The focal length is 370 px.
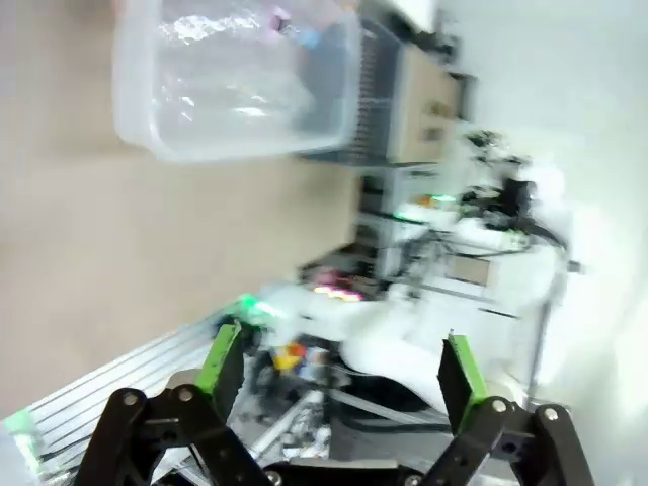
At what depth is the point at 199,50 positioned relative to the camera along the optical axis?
0.472 m

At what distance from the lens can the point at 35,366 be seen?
0.347m

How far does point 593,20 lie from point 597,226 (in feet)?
5.293

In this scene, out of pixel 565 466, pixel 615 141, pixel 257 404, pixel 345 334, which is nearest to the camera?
pixel 565 466

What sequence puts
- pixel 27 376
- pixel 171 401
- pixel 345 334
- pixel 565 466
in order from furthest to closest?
pixel 345 334
pixel 27 376
pixel 171 401
pixel 565 466

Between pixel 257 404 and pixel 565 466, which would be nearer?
pixel 565 466

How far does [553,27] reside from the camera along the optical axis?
6.690 ft

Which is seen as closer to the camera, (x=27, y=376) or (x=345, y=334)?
(x=27, y=376)

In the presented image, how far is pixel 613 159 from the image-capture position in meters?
2.067

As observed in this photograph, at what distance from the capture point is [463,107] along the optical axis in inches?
102.49

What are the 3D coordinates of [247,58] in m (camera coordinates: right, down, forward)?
(-0.129, -0.321, 0.555)

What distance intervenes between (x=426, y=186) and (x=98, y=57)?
214.0 centimetres

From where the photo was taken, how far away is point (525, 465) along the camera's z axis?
8.3 centimetres

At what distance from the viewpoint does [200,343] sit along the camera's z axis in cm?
82.5

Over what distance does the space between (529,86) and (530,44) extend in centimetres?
35.3

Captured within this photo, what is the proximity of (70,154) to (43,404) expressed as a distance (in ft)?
1.439

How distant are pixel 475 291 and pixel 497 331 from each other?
0.463 meters

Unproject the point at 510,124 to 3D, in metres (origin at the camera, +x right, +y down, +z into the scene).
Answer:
(1.424, -0.947, 2.443)

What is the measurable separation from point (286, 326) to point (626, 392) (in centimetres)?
273.0

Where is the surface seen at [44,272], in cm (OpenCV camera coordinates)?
(-33.5, 2.9, 35.0)

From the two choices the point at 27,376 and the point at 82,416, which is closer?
the point at 27,376

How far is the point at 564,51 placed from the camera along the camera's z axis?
2059 mm

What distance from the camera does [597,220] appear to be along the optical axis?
7.223ft
